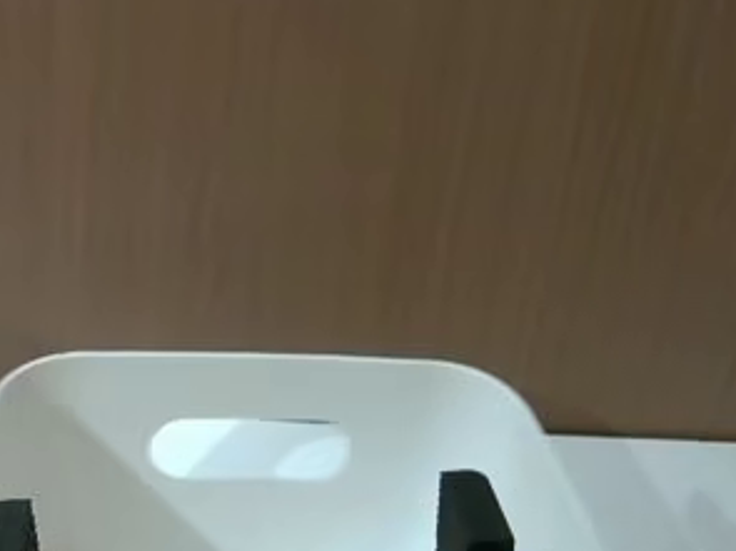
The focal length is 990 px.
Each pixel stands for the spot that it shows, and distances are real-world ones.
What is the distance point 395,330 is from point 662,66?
0.579 ft

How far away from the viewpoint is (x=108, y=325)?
1.595 feet

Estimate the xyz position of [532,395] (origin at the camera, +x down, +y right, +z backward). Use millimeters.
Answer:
(62, 84, -539)

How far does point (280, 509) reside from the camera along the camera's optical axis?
0.408 metres

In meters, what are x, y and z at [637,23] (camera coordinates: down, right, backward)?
(-0.109, 0.115, -0.439)

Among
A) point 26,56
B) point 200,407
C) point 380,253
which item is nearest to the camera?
point 200,407

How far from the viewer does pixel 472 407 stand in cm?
38.9

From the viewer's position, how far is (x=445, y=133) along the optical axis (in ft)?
1.493

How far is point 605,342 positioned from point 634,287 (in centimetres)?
3.4

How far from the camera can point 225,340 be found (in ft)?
1.638

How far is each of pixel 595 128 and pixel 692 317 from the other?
0.123 metres

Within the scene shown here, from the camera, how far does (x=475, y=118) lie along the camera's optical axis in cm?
45.3

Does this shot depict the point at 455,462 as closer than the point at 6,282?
Yes

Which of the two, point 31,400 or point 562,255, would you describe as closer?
point 31,400

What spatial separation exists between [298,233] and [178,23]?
0.117m

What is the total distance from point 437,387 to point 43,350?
0.710ft

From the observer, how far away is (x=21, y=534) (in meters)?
0.148

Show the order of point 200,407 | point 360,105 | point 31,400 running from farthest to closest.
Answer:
point 360,105 > point 200,407 > point 31,400

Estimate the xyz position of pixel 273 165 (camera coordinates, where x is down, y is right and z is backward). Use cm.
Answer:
(-5.1, -4.4, -45.2)

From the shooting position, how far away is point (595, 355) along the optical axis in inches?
20.89

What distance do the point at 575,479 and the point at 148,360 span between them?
0.840ft

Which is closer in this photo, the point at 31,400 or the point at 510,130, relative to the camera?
the point at 31,400

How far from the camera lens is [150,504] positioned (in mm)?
395
